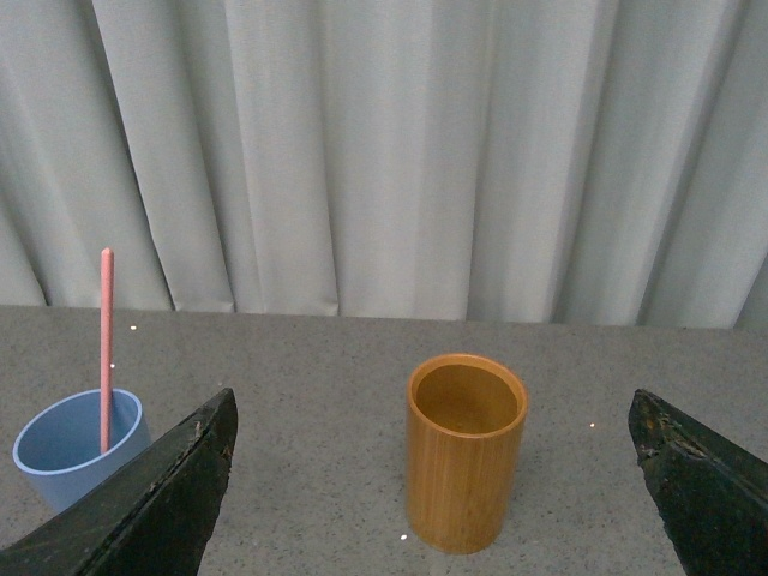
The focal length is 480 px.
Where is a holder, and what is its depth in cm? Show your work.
Location: (467, 469)
Endpoints: (406, 452), (518, 455)
Size in the image = √((518 − 406)² + (455 − 452)²) = 112 px
Real size ≈ 7.8 cm
Distance from the camera = focal length × real size ÷ size in the image = 480 × 7.8 ÷ 112 = 33.4 cm
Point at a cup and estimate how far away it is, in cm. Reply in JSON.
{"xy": [76, 448], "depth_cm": 35.5}
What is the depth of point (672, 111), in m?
0.50
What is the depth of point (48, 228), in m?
0.61
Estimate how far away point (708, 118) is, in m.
0.53
